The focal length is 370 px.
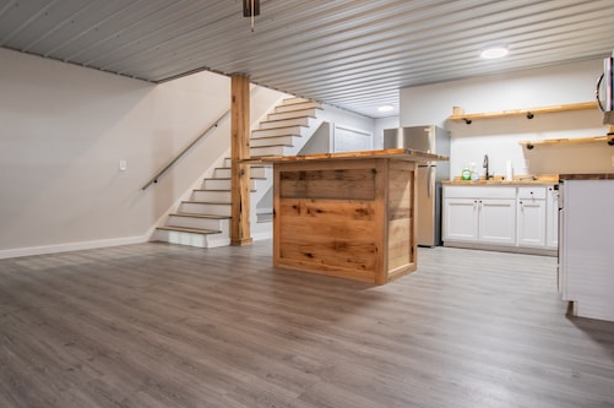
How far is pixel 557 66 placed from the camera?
4898 mm

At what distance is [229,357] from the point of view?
6.05 ft

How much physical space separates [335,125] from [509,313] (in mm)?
6240

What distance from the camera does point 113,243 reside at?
17.9ft

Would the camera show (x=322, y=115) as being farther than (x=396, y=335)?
Yes

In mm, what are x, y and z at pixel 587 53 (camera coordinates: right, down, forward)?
(3432, -1845, 4443)

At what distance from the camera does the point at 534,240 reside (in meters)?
4.55

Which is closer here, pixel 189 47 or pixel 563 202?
pixel 563 202

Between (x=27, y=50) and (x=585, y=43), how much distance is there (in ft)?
21.5

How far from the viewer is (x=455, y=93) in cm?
571

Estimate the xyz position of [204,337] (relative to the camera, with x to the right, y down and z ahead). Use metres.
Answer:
(-0.56, 0.73, 2.09)

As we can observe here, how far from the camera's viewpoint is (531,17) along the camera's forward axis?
3549mm

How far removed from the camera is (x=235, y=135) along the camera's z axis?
5517mm

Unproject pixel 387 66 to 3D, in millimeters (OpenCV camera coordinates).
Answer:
(1148, -1946, 5210)

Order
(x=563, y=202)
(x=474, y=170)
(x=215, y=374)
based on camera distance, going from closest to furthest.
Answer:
(x=215, y=374)
(x=563, y=202)
(x=474, y=170)

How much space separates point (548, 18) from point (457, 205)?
95.8 inches

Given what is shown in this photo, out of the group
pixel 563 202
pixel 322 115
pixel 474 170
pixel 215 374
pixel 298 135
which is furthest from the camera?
pixel 322 115

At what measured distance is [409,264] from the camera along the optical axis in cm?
366

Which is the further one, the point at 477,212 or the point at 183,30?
the point at 477,212

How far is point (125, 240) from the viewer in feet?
18.4

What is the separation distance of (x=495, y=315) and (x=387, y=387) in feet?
4.06

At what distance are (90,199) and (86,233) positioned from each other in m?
0.47

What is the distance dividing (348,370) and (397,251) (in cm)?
191
